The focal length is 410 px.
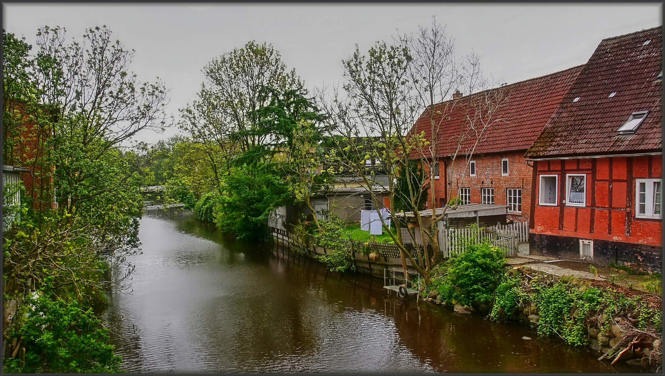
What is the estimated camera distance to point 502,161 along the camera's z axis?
67.6 ft

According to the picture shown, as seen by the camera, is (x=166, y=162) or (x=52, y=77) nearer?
(x=52, y=77)

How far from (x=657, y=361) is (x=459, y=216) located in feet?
28.1

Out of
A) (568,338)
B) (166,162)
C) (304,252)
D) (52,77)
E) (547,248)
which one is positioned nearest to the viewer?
(568,338)

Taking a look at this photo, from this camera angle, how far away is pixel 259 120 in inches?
1049

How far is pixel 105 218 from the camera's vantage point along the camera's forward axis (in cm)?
1297

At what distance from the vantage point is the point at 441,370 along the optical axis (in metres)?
9.61

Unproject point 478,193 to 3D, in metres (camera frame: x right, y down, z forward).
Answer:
(7.75, 0.27, 21.86)

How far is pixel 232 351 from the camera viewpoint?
11094 millimetres

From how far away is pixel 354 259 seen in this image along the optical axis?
63.8 feet

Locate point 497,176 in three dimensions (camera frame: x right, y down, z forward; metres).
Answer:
(8.30, -0.59, 20.75)

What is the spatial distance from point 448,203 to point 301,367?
764cm

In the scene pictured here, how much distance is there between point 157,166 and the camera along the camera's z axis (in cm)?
7188

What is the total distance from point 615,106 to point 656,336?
27.7 ft

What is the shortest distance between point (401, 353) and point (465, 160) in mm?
14184

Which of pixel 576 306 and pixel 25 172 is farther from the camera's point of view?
pixel 25 172

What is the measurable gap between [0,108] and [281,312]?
34.2 feet

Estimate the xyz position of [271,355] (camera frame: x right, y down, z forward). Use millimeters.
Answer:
(-1592, 4394, 10820)

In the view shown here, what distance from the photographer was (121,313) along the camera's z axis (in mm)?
14328

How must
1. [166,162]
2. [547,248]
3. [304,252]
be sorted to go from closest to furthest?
1. [547,248]
2. [304,252]
3. [166,162]

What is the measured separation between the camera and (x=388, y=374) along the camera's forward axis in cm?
949

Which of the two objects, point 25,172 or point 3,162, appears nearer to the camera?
point 3,162

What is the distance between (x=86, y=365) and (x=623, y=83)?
1767cm
